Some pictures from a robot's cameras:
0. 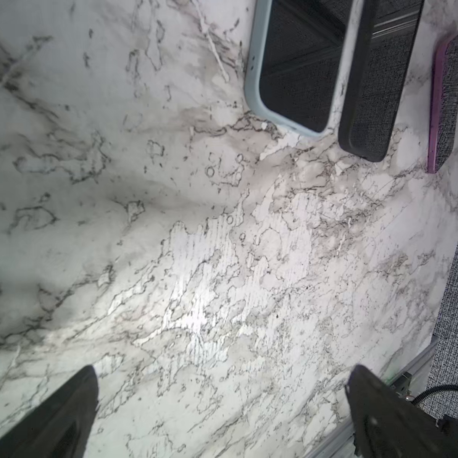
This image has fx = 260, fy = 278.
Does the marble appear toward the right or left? left
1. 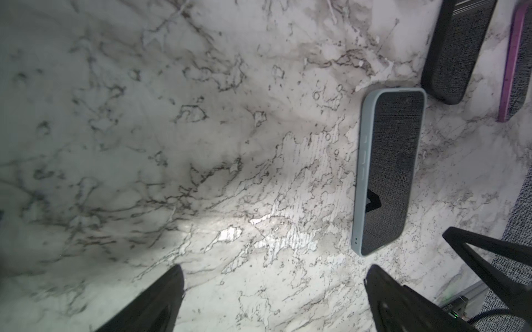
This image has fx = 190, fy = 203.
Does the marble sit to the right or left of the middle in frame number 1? left
